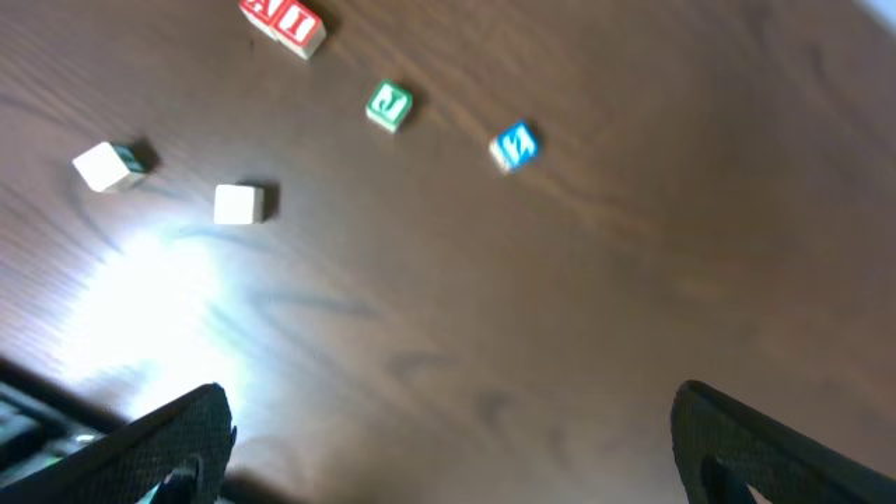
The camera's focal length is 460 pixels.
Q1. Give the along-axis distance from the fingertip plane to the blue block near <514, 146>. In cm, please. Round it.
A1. 33 cm

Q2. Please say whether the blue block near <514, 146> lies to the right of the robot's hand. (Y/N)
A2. Y

